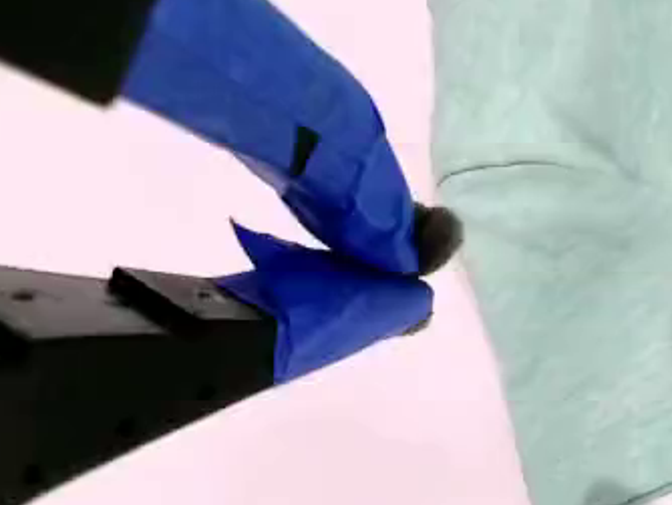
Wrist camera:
> How far apart, point to point, are the point at 339,469 and the point at 491,439?
A: 14 mm
B: 25 mm
C: 46 mm
D: 84 mm
C: 46 mm
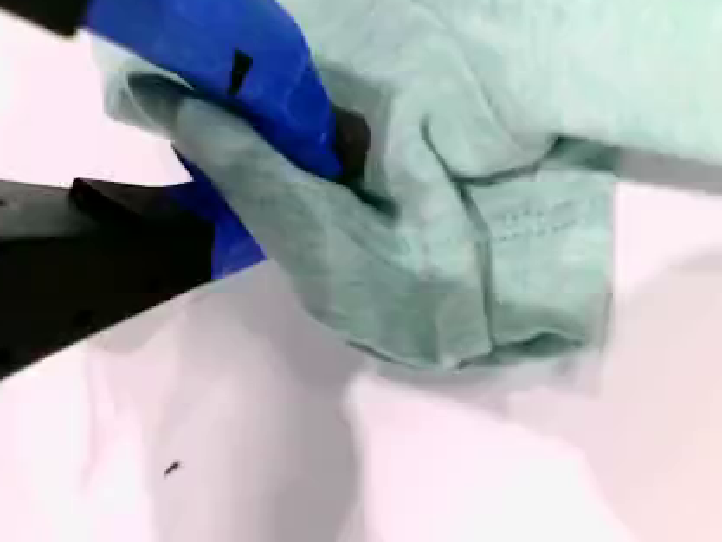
> How far apart, point to point, are the point at 281,509 and the point at 679,437?
A: 47 mm
B: 68 mm
B: 68 mm
